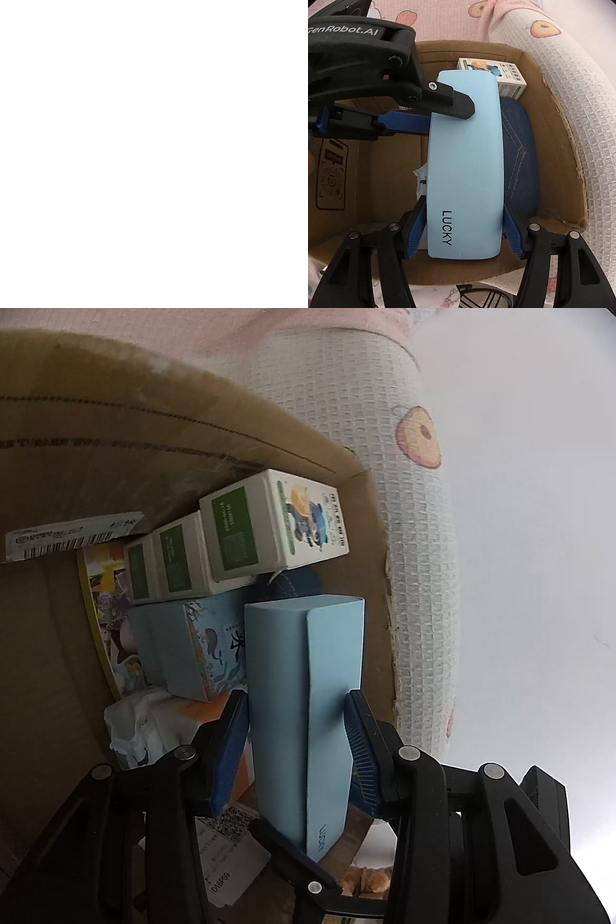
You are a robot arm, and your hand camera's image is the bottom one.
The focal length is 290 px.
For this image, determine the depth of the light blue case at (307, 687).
10.6 centimeters.

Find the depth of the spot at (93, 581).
16.1 centimeters.

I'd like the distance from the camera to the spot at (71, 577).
16.1 centimeters.

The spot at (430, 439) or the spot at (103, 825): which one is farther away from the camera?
The spot at (430, 439).

